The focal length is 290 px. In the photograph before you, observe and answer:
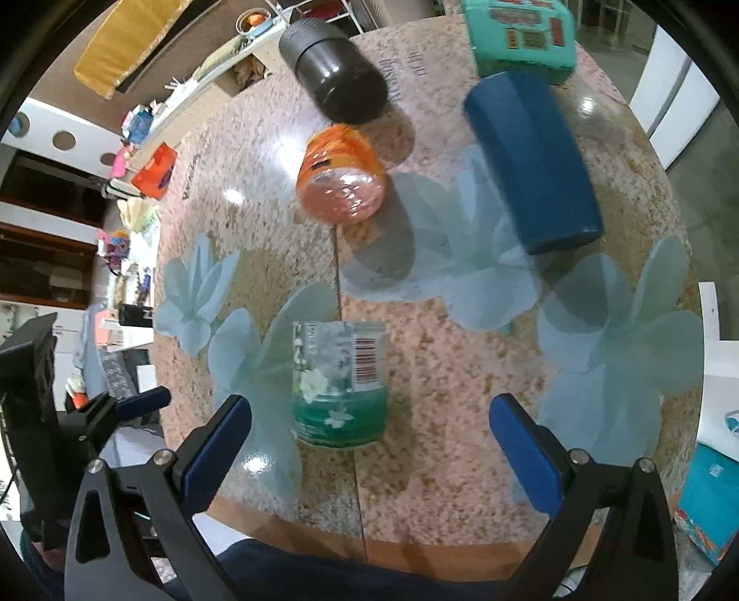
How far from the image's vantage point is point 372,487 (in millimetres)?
202

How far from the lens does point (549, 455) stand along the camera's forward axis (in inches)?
2.56

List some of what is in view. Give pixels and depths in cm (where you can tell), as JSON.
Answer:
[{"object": "dark blue cup", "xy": [530, 156], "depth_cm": 12.5}, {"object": "teal box", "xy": [519, 34]}, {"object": "black cylinder", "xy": [334, 76], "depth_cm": 17.4}, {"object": "green tea label", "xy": [339, 383], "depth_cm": 15.2}, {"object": "clear orange cup", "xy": [339, 178]}]

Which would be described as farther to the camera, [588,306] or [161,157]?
[161,157]

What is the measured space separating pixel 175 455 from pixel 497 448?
193 mm

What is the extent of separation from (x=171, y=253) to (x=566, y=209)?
44.2 centimetres

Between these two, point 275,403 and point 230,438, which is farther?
point 275,403

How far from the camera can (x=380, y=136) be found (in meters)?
0.222

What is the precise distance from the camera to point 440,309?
195 millimetres

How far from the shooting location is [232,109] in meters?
0.315

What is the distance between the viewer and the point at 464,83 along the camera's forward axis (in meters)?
0.196

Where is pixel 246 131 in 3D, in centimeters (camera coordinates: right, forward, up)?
(-16.6, 29.1, 24.2)

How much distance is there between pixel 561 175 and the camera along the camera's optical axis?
0.118 m

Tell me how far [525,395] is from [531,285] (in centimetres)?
7.7

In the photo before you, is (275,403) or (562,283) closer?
(562,283)

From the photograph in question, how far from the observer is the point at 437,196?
7.92 inches

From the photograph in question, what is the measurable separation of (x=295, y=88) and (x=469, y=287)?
33.0cm

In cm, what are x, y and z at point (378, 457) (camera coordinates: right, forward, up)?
(0.5, 20.2, -11.2)
